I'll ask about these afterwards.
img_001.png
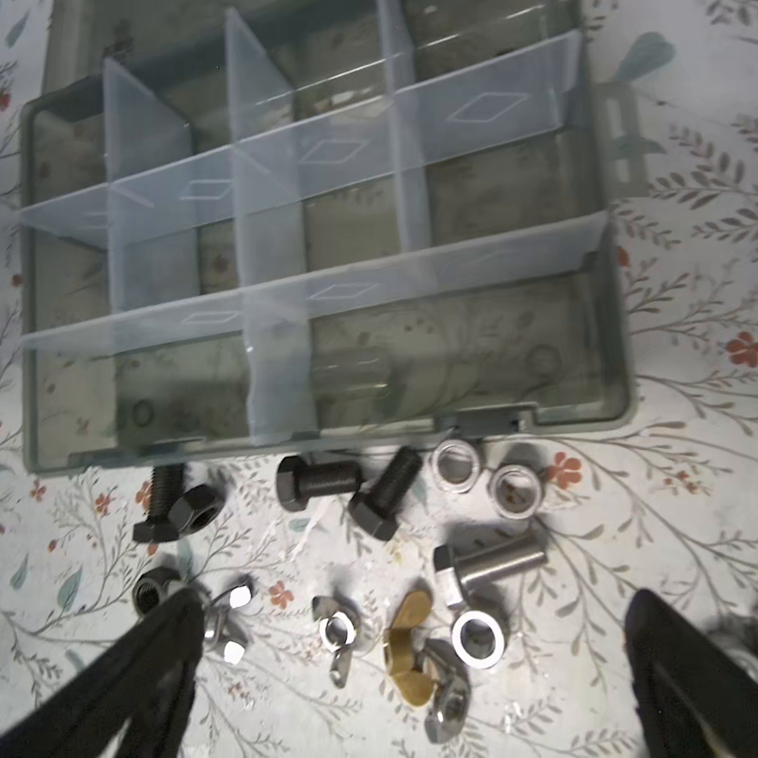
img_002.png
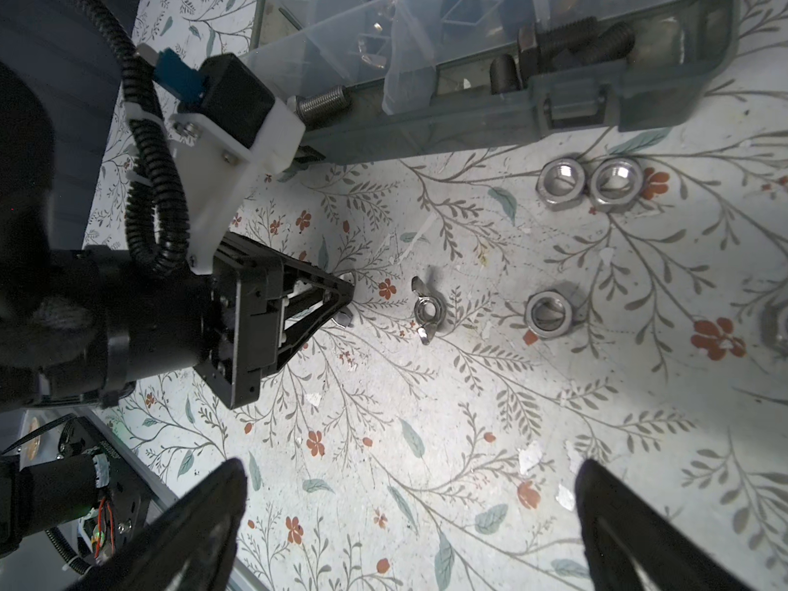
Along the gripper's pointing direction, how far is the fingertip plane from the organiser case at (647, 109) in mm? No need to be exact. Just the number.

105

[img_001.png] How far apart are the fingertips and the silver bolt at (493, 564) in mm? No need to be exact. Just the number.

105

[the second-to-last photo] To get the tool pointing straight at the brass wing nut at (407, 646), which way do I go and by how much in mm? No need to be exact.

left by 2 and down by 112

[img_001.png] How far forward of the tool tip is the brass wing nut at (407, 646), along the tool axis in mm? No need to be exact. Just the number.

63

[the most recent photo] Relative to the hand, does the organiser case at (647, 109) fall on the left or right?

right

